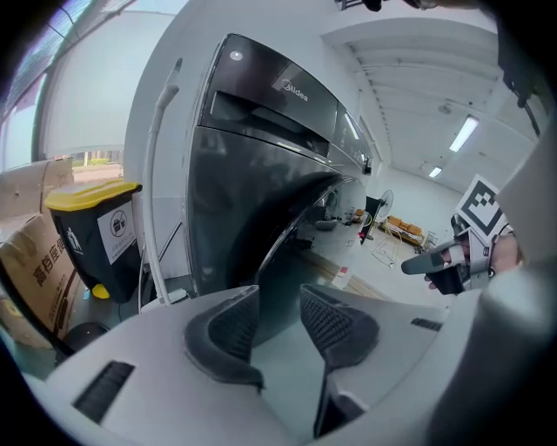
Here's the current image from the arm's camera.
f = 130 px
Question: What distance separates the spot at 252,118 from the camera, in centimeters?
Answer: 12.0 cm.

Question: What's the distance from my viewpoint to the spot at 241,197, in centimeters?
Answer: 15.3 cm.

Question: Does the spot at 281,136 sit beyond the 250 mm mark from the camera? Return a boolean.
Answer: False

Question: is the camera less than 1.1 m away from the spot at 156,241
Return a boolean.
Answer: True

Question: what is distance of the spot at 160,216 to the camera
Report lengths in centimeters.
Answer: 48.5 cm.

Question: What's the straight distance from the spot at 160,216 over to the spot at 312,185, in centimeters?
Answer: 66.0 cm.

